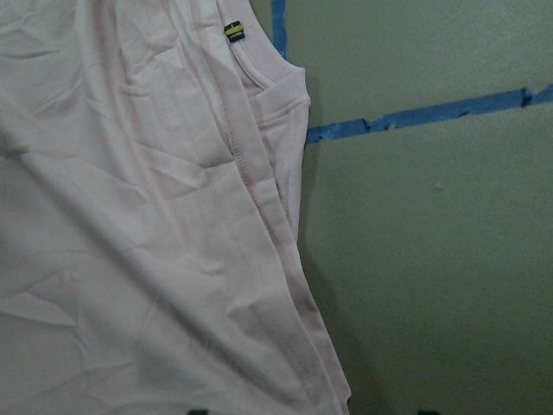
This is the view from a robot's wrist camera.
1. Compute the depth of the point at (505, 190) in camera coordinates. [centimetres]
approximately 18.7 centimetres
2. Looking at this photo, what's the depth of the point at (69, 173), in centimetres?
approximately 27.4 centimetres
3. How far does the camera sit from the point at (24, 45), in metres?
approximately 0.342 metres
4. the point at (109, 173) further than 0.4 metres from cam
no
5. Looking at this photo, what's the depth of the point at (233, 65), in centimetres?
approximately 25.5 centimetres
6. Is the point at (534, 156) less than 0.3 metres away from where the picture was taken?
yes
